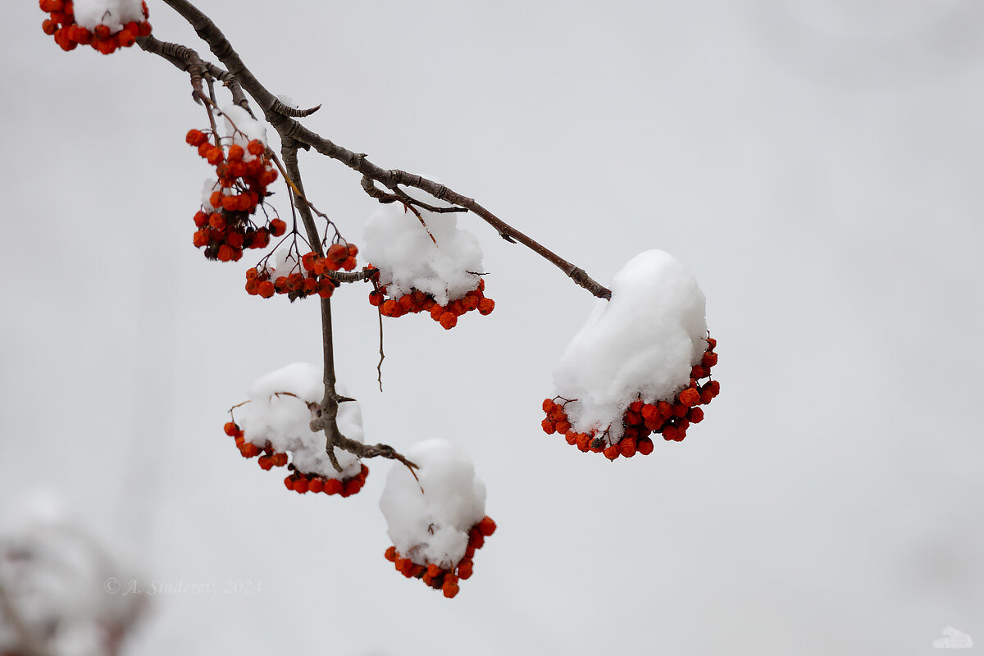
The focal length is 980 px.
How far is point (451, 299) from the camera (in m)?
0.557
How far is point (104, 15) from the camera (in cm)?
48.6
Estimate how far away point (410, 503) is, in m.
0.569
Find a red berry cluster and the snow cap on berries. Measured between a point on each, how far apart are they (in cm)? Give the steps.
Red berry cluster: at (644, 416), depth ~ 53.1 cm
Snow cap on berries: at (635, 343), depth ~ 53.9 cm
Gap across the image ~ 3.9 cm
Depth gap = 53.9 - 53.1 = 0.8 cm
Straight-line distance = sqrt(gap across the image**2 + depth gap**2) = sqrt(3.9**2 + 0.8**2) = 4.0 cm
